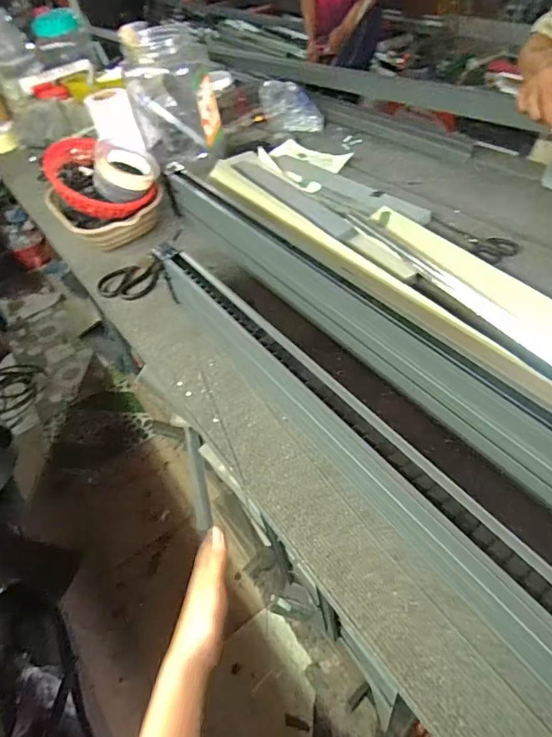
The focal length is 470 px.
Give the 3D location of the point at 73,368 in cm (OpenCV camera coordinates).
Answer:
(-115.6, -0.2, 268.7)

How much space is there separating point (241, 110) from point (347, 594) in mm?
1333

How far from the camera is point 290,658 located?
4.594 ft

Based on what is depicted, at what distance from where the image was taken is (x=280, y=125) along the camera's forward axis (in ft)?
4.335

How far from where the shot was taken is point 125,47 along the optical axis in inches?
40.41

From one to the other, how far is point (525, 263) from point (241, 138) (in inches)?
38.80

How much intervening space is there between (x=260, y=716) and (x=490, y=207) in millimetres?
1429

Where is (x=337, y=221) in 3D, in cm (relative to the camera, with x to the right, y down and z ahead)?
(11.0, -26.1, 83.8)

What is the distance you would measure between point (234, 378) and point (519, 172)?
2.552 feet

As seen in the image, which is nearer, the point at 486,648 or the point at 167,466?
the point at 486,648

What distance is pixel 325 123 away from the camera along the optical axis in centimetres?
132.5

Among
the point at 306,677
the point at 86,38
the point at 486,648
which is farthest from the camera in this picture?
the point at 86,38

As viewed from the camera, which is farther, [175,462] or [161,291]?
[175,462]

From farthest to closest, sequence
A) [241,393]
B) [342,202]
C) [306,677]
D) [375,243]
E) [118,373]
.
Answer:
[118,373]
[306,677]
[342,202]
[375,243]
[241,393]

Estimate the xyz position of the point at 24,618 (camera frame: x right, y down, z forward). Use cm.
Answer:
(-70.9, 70.5, 133.0)

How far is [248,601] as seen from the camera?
1494mm

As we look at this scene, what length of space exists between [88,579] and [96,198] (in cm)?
129.9

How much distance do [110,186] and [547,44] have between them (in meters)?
0.949

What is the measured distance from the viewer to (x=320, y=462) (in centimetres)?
54.8

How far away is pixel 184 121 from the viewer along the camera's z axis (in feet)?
3.694

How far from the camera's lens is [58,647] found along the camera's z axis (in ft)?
4.337

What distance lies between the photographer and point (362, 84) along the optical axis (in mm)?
2508

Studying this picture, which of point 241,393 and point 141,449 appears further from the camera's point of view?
point 141,449
